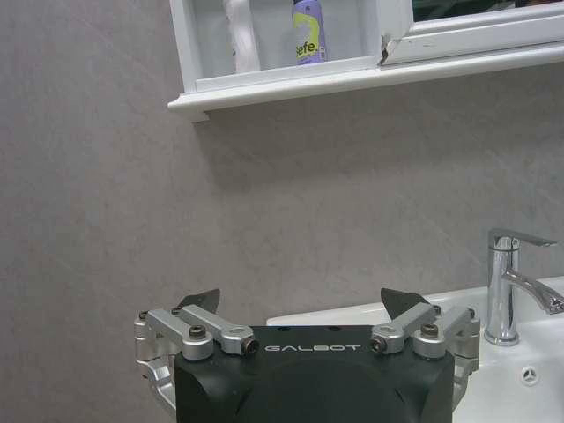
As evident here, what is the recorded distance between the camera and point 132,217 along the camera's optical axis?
612 millimetres

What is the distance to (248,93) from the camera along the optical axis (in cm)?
46.4

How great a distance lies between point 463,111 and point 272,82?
1.123ft

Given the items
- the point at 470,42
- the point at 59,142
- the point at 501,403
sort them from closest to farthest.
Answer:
the point at 470,42
the point at 501,403
the point at 59,142

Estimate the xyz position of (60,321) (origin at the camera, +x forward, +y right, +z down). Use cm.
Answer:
(64.0, -41.3, 19.4)

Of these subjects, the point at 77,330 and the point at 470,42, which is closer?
the point at 470,42

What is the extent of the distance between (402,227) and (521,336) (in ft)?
0.882

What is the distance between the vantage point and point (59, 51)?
56.6cm

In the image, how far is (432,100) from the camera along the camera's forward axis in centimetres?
58.8

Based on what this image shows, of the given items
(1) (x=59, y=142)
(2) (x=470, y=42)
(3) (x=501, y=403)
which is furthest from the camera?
(1) (x=59, y=142)

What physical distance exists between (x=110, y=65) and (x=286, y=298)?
502 mm

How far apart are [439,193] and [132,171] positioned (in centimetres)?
53.9

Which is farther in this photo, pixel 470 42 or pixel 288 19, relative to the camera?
pixel 288 19

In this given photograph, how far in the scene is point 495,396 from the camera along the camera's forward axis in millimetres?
527

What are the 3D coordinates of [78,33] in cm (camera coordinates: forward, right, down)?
(56.2, -33.3, -30.1)

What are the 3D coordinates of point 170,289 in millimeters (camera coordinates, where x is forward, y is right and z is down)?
(634, -205, 133)

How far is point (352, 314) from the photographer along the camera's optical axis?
0.625m

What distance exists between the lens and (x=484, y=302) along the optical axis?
62.2 cm

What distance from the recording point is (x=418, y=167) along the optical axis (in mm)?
606

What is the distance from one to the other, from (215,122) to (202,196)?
0.423 ft

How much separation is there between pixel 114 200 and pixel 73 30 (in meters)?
0.283

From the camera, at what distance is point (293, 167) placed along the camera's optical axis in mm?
603
